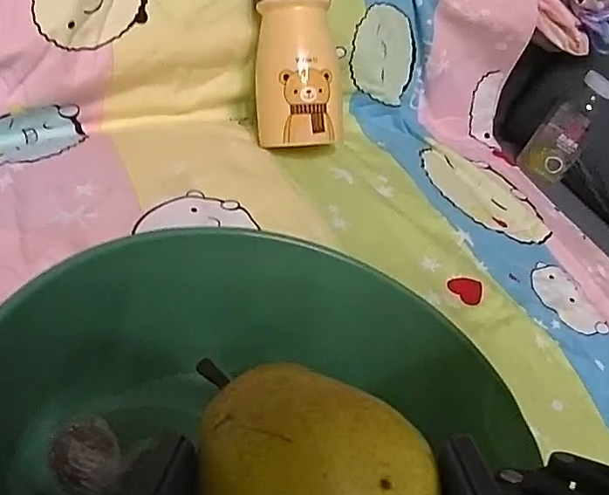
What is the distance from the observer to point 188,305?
219mm

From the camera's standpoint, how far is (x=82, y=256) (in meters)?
0.180

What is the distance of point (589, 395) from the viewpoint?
0.329 metres

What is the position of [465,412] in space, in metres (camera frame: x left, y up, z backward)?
(-0.067, -0.067, -0.207)

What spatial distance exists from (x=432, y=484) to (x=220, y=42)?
0.399m

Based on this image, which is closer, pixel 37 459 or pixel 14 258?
pixel 37 459

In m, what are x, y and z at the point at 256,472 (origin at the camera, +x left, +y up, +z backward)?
(0.009, -0.043, -0.096)

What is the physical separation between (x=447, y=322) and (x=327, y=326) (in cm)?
5.2

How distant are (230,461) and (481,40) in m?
0.581

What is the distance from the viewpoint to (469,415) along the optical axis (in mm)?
205

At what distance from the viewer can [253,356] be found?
0.238 meters

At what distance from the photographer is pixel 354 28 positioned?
0.485m

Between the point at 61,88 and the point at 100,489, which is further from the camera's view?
the point at 61,88

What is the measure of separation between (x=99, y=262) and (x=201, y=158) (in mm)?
221

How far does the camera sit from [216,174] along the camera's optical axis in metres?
0.381

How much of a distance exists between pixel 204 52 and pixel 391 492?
1.303ft

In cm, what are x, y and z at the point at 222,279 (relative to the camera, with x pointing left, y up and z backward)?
(3.4, -1.3, -22.0)

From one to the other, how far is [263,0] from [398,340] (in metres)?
0.303

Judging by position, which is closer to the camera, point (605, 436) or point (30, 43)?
point (605, 436)

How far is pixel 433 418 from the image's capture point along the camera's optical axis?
0.218 meters

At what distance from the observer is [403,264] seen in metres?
0.367

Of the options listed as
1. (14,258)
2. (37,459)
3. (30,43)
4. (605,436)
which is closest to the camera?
(37,459)

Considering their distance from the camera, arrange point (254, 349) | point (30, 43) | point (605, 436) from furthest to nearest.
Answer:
point (30, 43), point (605, 436), point (254, 349)
